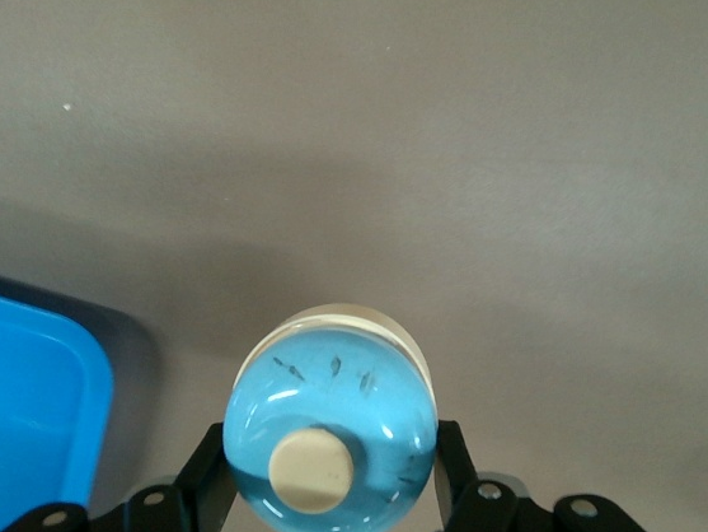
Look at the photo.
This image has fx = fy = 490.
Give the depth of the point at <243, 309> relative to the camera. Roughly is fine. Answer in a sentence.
From the viewpoint of this photo, the point at <243, 309> is 28 centimeters away.
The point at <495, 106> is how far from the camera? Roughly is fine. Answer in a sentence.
The depth of the point at <495, 106> is 26 centimeters.
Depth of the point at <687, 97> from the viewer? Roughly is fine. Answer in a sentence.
The point at <687, 97> appears at a camera distance of 26 centimeters.
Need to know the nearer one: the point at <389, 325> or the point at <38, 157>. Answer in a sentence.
Of the point at <389, 325> and the point at <38, 157>, nearest the camera position is the point at <389, 325>.
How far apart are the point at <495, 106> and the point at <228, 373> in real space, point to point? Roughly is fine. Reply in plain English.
Straight-line distance, the point at <495, 106> to the point at <228, 373>: 21 centimeters.
